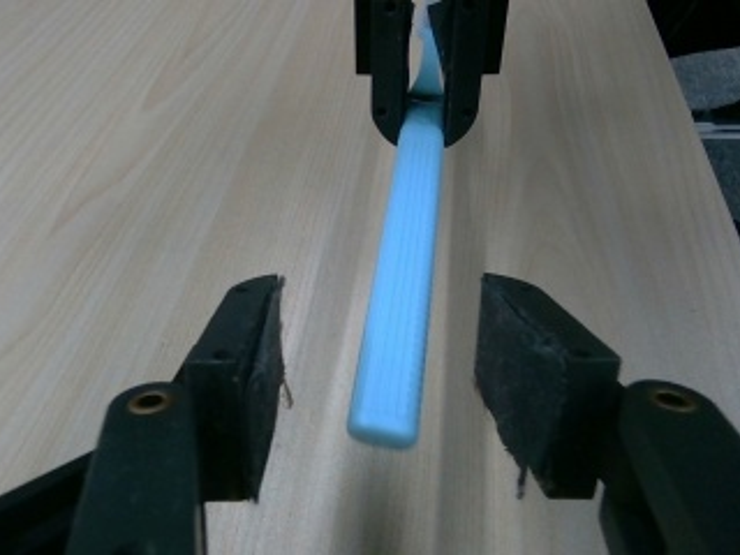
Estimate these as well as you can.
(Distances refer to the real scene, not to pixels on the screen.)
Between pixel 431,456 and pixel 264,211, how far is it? 11.3 centimetres
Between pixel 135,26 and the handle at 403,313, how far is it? 30.9 centimetres
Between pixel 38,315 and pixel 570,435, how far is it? 17.8 centimetres
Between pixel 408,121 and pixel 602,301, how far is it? 8.3 centimetres
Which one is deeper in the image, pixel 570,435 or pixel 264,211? pixel 264,211
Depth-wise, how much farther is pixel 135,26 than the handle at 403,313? 21.0 centimetres
